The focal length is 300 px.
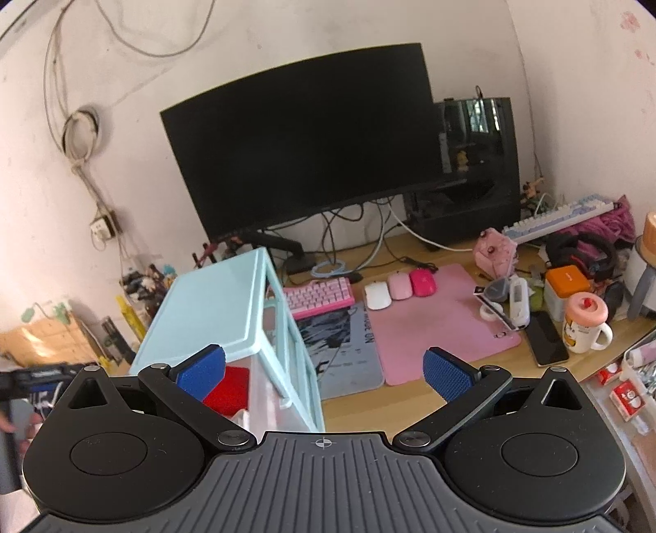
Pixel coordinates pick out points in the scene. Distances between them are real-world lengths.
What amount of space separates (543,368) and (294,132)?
2.152 ft

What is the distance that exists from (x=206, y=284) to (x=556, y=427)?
1.332ft

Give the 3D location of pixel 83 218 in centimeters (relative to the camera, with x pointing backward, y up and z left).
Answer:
(-89.7, 21.6, 91.5)

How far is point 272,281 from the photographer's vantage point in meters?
0.461

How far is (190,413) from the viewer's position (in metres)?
0.066

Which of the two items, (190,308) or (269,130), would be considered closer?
(190,308)

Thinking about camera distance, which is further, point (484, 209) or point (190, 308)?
point (484, 209)

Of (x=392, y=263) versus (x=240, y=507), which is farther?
(x=392, y=263)

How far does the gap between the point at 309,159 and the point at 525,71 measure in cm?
89.3

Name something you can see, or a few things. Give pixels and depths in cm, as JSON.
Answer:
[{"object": "black monitor", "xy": [303, 139], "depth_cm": 58.7}, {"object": "pink keyboard", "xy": [317, 295], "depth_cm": 77.6}, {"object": "pink mat", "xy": [438, 324], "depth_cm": 60.5}]

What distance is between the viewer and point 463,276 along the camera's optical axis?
713 mm

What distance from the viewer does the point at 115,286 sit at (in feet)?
3.428

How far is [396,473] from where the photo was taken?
0.047 metres

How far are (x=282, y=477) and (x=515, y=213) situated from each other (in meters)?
0.988

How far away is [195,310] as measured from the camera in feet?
1.130

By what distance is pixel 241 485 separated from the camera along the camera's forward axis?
0.043 meters

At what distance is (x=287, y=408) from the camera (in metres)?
0.325

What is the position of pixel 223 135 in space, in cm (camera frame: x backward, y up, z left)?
(-56.5, 28.7, 20.7)
